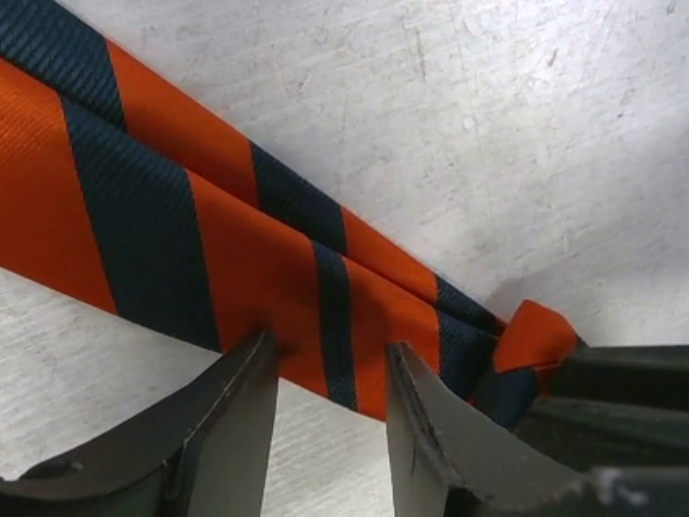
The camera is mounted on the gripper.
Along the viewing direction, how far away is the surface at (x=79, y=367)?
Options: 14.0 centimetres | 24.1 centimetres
14.0 centimetres
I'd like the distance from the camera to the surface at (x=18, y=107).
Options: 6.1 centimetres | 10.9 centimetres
10.9 centimetres
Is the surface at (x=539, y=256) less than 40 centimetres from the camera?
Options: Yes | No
Yes
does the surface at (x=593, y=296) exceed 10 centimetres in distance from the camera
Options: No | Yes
Yes
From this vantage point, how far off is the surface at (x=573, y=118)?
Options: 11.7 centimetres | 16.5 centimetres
16.5 centimetres
